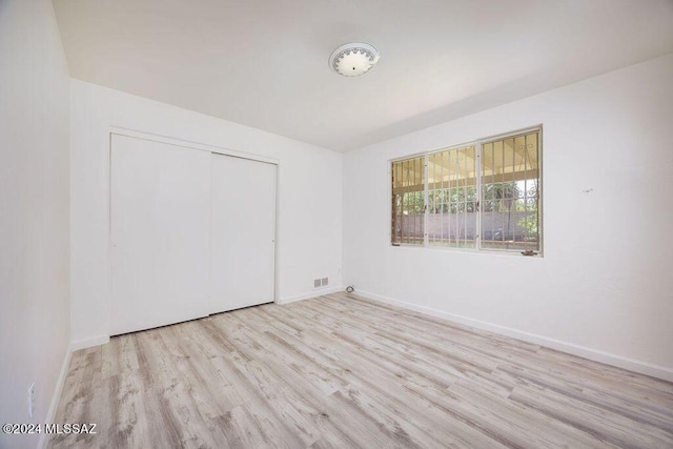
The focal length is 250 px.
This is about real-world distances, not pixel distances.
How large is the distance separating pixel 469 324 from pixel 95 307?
416 centimetres

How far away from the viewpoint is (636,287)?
7.10 feet

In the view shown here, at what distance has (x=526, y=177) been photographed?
283cm

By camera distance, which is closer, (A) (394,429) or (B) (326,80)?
(A) (394,429)

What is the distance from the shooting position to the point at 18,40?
1.11 meters

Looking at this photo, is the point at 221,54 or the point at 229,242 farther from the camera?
the point at 229,242

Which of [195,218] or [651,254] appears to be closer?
[651,254]

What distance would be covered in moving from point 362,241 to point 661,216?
333cm

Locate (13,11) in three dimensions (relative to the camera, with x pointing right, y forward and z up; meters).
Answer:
(-1.36, 1.05, 0.90)

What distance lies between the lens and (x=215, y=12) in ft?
5.49

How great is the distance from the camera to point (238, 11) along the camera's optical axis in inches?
65.8

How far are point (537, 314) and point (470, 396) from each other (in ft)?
4.70

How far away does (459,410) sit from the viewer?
1.69 meters

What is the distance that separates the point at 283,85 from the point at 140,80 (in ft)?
4.59

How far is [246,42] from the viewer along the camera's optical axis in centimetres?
195

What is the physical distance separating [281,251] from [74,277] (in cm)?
229

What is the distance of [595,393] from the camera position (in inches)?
73.7

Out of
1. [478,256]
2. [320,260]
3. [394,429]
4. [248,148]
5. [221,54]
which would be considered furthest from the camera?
[320,260]

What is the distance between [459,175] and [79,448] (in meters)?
4.13

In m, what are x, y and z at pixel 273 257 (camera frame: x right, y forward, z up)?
(-1.01, 4.02, -0.52)

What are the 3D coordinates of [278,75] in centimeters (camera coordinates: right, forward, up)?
(-55, 236, 141)

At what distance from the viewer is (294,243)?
419 centimetres

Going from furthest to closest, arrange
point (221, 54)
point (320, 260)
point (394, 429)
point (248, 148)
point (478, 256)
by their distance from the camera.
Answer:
point (320, 260) > point (248, 148) > point (478, 256) > point (221, 54) > point (394, 429)
